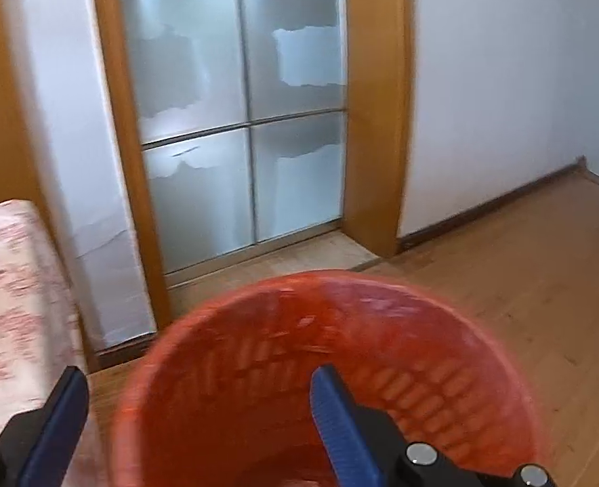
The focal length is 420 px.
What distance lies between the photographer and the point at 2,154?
2.426 feet

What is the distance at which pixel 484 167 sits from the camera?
6.560ft

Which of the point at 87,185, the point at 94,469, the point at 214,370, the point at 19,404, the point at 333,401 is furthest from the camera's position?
the point at 87,185

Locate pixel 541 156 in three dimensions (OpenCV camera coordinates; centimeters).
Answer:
(167.8, -59.6, 244.1)

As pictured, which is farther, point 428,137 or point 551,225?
point 551,225

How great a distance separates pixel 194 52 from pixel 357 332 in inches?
46.00

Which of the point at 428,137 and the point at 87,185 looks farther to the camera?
the point at 428,137

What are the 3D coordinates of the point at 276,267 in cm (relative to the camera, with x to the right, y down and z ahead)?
(-9.1, 9.8, 168.2)

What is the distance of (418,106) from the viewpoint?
4.952 feet

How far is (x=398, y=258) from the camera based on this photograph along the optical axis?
70.28 inches

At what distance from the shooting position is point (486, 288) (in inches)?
64.06

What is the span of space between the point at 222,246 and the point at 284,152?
0.449 meters

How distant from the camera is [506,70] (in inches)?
70.75

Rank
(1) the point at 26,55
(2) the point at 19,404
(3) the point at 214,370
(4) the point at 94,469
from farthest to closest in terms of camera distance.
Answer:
(1) the point at 26,55
(3) the point at 214,370
(4) the point at 94,469
(2) the point at 19,404

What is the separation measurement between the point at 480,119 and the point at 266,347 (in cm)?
185.1

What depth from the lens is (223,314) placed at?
314 mm

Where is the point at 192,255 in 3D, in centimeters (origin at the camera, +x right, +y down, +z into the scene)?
(-41.1, 4.6, 157.4)

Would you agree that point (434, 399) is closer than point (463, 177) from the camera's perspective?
Yes

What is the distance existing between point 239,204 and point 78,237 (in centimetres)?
72.9

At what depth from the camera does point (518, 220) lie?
2.185 metres

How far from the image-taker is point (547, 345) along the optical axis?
1.334 m

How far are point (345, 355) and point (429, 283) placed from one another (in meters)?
1.361

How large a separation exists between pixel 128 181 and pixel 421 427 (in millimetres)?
876
